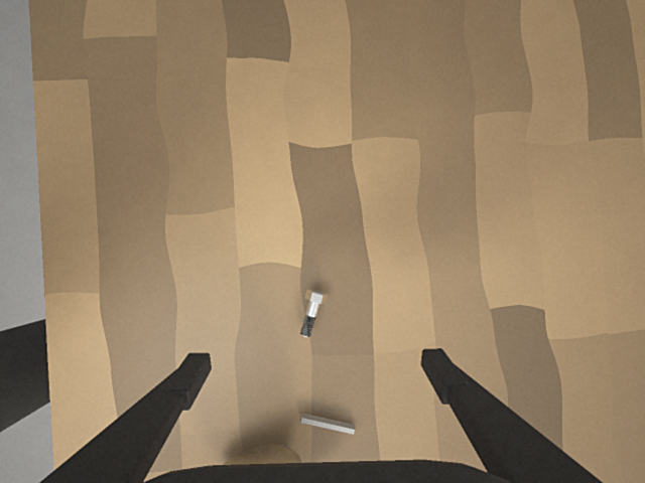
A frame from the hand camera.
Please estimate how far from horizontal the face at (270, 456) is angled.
~90°

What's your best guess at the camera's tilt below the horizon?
~86°

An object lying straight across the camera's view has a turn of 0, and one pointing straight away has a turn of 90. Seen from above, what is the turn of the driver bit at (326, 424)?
~15°

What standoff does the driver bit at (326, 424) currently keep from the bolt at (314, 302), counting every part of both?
~6.7 cm

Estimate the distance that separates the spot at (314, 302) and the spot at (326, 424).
~10.5 cm

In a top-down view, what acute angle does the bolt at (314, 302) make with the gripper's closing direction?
~73°

